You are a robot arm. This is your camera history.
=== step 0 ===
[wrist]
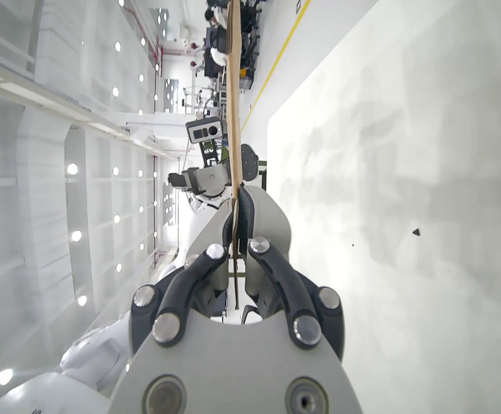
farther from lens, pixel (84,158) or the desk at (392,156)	Pixel (84,158).
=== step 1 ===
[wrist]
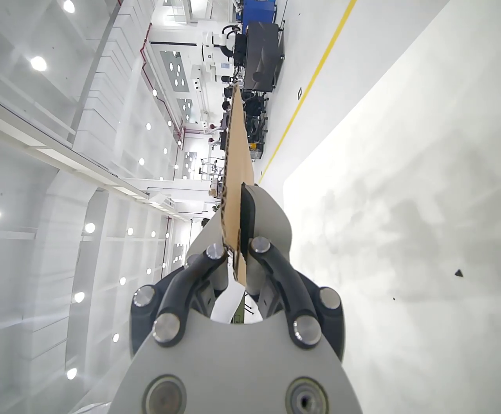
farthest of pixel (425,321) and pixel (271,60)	Pixel (271,60).
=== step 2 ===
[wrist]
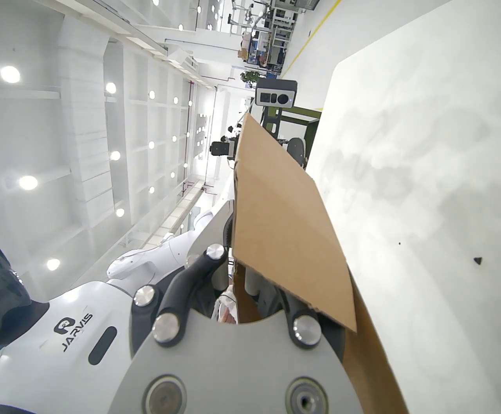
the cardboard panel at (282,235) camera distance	0.085m.
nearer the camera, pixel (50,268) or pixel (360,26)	Pixel (360,26).
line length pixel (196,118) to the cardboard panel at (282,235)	6.959m.
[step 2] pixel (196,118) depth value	6.226m.
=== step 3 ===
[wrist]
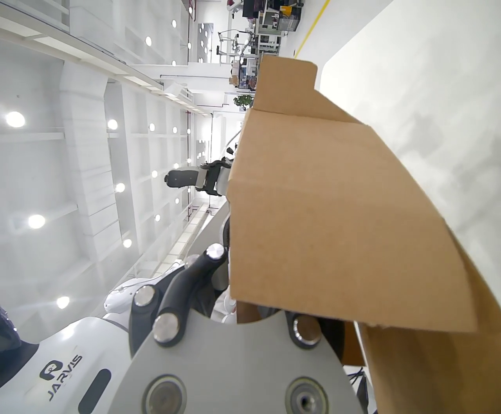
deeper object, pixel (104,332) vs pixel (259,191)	Pixel (104,332).
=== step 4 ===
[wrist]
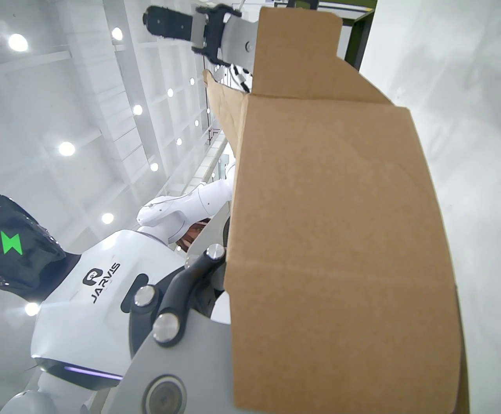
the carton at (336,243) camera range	0.057m.
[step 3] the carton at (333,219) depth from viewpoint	0.059m.
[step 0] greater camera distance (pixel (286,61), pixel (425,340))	Pixel (286,61).
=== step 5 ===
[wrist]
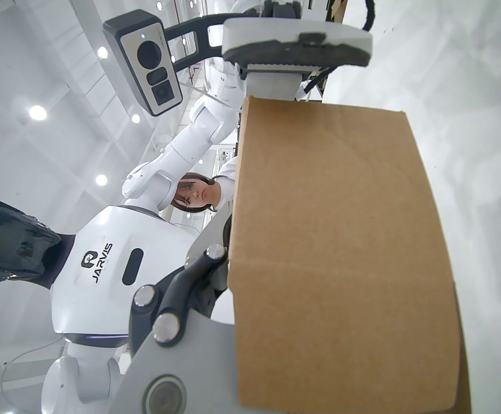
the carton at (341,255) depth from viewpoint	0.058m.
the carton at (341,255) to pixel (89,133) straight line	4.941m.
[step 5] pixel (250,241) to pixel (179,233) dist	0.417m.
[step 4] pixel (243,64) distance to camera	0.180m.
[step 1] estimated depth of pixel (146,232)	5.637m.
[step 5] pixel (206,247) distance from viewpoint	0.088m.
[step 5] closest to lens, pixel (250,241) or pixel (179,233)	Pixel (250,241).
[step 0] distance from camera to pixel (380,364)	0.215m.
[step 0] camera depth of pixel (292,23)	1.665m.
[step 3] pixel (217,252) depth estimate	0.083m.
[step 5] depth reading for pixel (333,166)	0.076m.
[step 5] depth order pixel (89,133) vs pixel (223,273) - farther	Pixel (89,133).
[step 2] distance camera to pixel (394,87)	0.300m.
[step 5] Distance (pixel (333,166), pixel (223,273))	0.063m.
